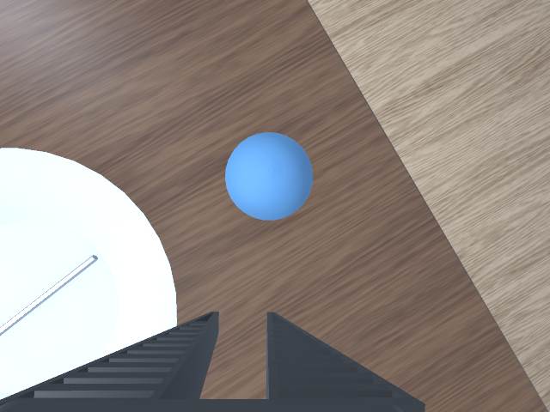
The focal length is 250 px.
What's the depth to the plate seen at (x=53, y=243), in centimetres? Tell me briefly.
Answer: Close to 13.6cm.
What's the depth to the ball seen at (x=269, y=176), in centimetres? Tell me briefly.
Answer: Close to 10.3cm.
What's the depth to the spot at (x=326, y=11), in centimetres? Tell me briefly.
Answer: Close to 106.0cm.
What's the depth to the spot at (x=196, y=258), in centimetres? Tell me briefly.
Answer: Close to 14.3cm.
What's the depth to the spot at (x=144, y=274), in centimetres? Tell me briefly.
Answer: Close to 12.9cm.
